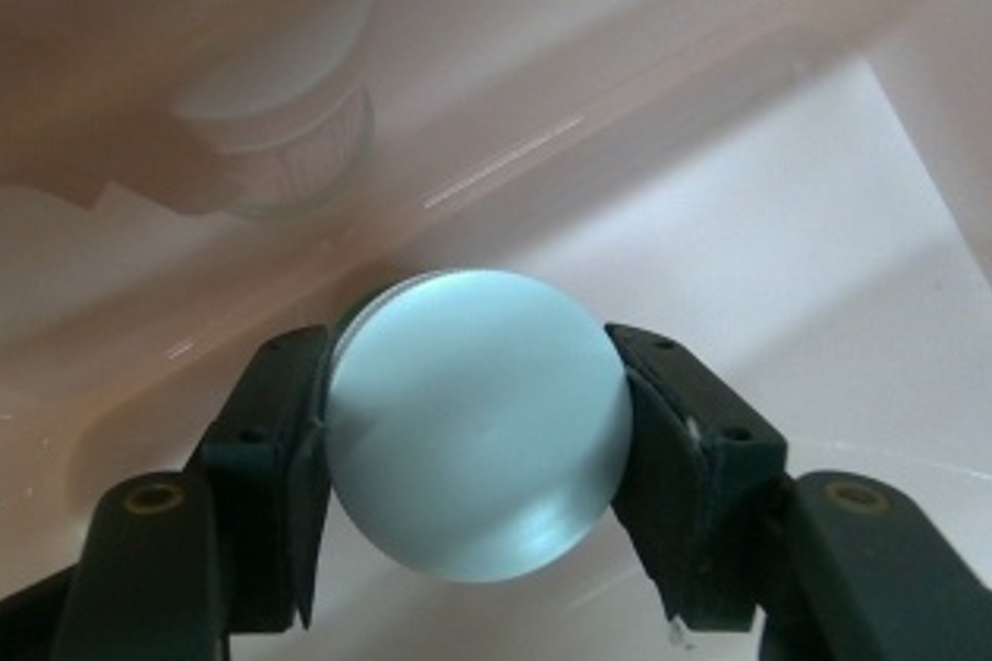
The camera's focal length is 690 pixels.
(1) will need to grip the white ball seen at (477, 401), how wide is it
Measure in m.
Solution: Roughly 0.040 m.
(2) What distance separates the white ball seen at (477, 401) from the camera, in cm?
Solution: Roughly 8.8 cm.
